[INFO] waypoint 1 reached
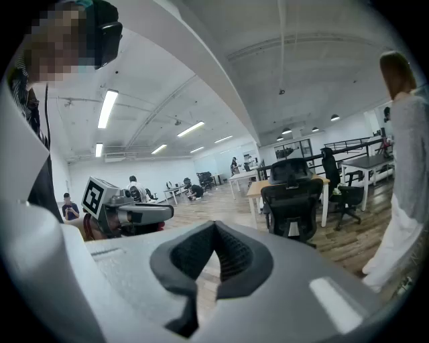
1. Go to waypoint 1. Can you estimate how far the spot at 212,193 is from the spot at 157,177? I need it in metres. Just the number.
3.54
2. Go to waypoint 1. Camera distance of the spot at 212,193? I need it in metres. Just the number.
5.19
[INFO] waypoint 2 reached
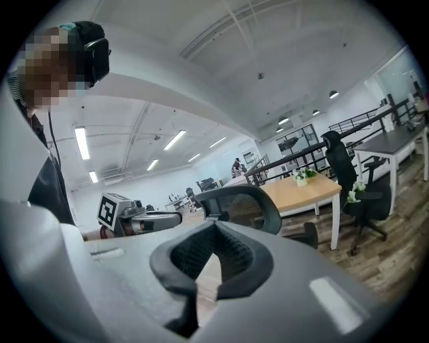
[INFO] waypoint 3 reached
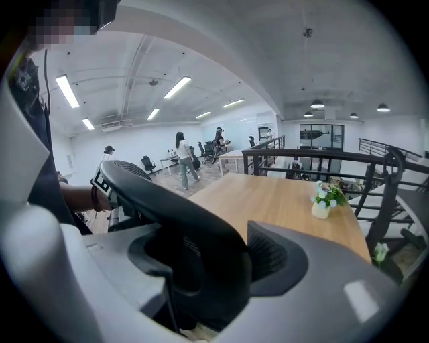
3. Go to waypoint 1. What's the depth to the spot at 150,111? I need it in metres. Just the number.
2.44
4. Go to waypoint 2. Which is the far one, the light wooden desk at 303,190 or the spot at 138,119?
spot at 138,119
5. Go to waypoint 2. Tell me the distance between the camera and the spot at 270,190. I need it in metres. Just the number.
1.22
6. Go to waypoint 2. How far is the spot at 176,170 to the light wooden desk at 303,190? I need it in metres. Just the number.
7.04
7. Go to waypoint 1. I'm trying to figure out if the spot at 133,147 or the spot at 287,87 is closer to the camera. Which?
spot at 287,87
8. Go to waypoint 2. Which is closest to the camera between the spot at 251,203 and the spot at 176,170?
spot at 251,203
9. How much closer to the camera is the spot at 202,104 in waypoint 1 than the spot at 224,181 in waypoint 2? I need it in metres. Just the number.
2.83
